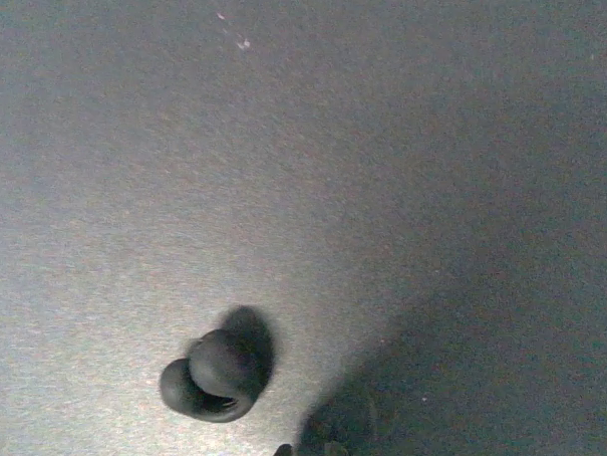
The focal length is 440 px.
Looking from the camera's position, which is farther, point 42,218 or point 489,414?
point 42,218

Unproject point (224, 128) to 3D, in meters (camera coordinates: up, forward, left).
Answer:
(0.026, 0.113, 0.021)

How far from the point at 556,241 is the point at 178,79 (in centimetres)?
10.1

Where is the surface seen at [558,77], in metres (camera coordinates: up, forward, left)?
(0.033, 0.094, -0.055)

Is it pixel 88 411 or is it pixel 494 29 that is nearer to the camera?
pixel 494 29

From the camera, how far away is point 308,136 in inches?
4.24

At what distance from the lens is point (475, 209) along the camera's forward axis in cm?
10.0

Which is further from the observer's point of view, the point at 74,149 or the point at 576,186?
the point at 74,149

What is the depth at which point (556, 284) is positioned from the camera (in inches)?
3.80

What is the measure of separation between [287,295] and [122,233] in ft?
0.165

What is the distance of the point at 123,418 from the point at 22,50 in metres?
0.112

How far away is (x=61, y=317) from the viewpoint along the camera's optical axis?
128 mm

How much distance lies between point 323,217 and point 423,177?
2.6 cm

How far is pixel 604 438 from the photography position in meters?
0.096

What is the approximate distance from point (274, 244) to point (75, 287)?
0.205 feet

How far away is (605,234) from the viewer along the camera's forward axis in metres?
0.094

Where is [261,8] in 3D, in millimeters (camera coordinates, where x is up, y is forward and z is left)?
(55, 109, 11)

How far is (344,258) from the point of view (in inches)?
4.22

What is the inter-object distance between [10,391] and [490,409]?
0.139m

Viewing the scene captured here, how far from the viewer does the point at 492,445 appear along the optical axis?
0.333 ft

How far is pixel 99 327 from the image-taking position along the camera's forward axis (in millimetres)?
125
